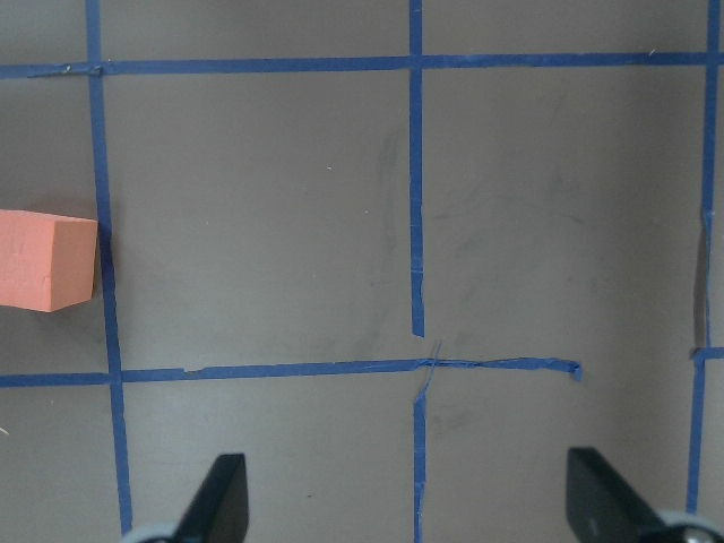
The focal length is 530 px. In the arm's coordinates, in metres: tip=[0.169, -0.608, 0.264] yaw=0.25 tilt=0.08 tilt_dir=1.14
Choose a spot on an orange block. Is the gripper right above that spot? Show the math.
Orange block: at (46, 249)
Where the gripper would land: (366, 330)
Gap right in the image: about -0.214 m
Gap up in the image: about 0.071 m
Image right, in the arm's axes = (cos(yaw), sin(yaw)) = (cos(0.25), sin(0.25)) = (0.969, 0.247)
Image up, in the arm's axes = (-sin(yaw), cos(yaw)) = (-0.247, 0.969)
Move = gap right * image right + gap up * image up = -0.214 * (0.969, 0.247) + 0.071 * (-0.247, 0.969) = (-0.225, 0.016) m
New position = tip + move = (0.169, -0.608) + (-0.225, 0.016) = (-0.056, -0.592) m
Length of the move = sqrt((-0.225)^2 + 0.016^2) = 0.226 m
Lined up (within 0.02 m)? 0.226 >= 0.02, so no
